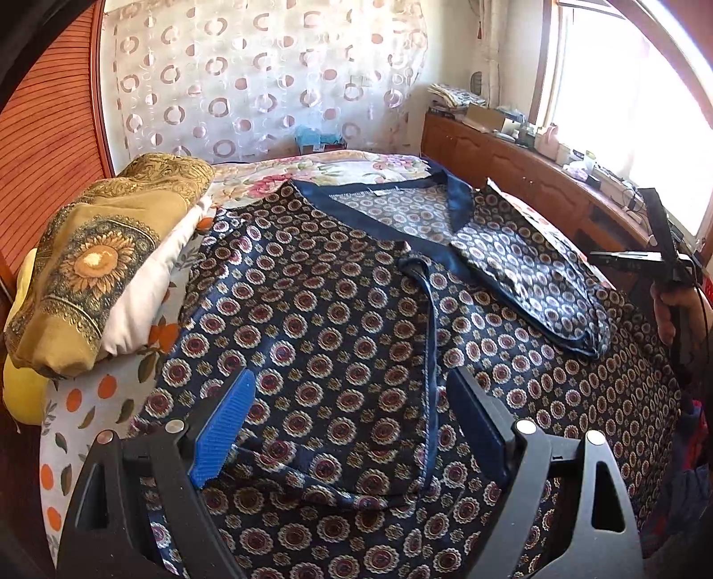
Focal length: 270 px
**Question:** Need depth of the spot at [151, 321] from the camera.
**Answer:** 17.1 centimeters.

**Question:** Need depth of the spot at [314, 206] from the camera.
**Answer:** 28.4 centimeters.

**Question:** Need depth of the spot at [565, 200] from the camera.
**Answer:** 95.8 centimeters.

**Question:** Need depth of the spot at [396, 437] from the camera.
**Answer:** 12.1 centimeters.

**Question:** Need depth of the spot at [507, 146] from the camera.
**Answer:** 119.5 centimeters.

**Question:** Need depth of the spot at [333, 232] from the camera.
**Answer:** 25.1 centimeters.

